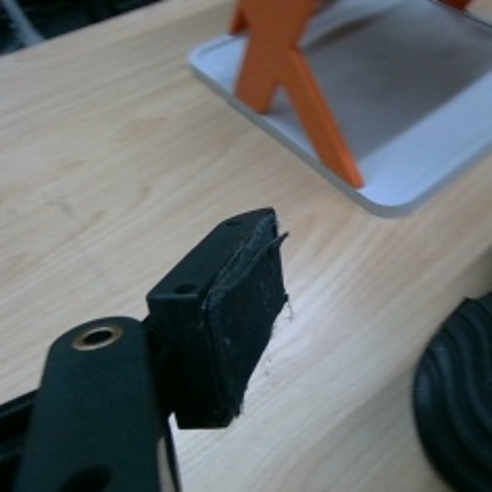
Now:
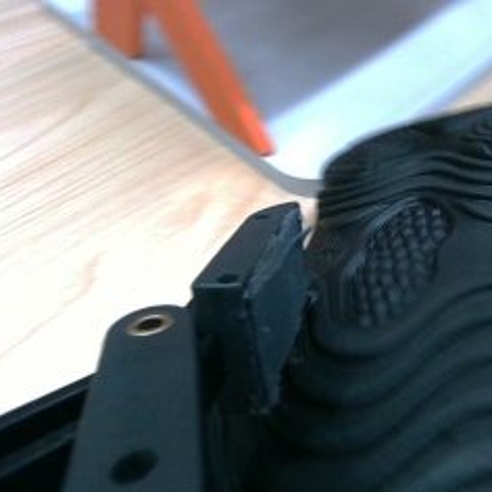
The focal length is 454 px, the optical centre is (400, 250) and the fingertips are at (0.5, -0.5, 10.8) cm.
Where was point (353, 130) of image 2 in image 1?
[422, 167]
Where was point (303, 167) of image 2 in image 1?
[384, 197]
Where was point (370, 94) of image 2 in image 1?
[435, 139]
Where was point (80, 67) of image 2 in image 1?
[222, 119]
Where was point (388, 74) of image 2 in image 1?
[450, 122]
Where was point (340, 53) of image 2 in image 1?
[413, 105]
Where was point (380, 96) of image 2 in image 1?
[443, 141]
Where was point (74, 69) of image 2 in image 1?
[218, 120]
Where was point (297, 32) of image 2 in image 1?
[380, 89]
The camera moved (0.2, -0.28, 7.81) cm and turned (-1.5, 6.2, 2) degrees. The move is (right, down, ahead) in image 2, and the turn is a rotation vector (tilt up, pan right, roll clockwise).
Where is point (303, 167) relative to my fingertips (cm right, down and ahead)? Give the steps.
Same point in image 1: (384, 197)
Lens distortion: small
Corrected for the turn = (384, 197) rotated by (1.5, -6.2, -2) degrees = (332, 186)
Disparity in x = 332 - 303 = 29 px
Pixels from centre = 332 - 400 = -68 px
Depth = (focal length * move right - pixels from centre * move ahead) / disparity = (454 * 0.2 - (-68) * 7.81) / 29 = (90.8 - (-531.08)) / 29 = 621.88 / 29 = 21.4 cm
Right of the camera = (x - centre x) * depth / focal length = (303 - 400) * 21.4 / 454 = -4.6 cm
Down from the camera = (y - centre y) * depth / focal length = (167 - 250) * 21.4 / 454 = -3.9 cm
Offset = (right, down, depth) - fingertips = (-4.6, -3.9, 21.4) - (0.5, -0.5, 10.8) = (-5.1, -3.4, 10.6) cm
Between the fingers? no
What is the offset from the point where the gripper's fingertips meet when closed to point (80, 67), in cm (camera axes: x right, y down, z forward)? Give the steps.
Same point in image 1: (222, 119)
Lens distortion: small
Corrected for the turn = (222, 119) rotated by (1.5, -6.2, -2) degrees = (156, 106)
Disparity in x = 156 - 80 = 76 px
Pixels from centre = 156 - 400 = -244 px
Depth = (focal length * move right - pixels from centre * move ahead) / disparity = (454 * 0.2 - (-244) * 7.81) / 76 = (90.8 - (-1905.64)) / 76 = 1996.44 / 76 = 26.3 cm
Right of the camera ~ -18.8 cm
Down from the camera ~ -10.7 cm
Offset = (right, down, depth) - fingertips = (-18.8, -10.7, 26.3) - (0.5, -0.5, 10.8) = (-19.3, -10.2, 15.5) cm
Between the fingers? no
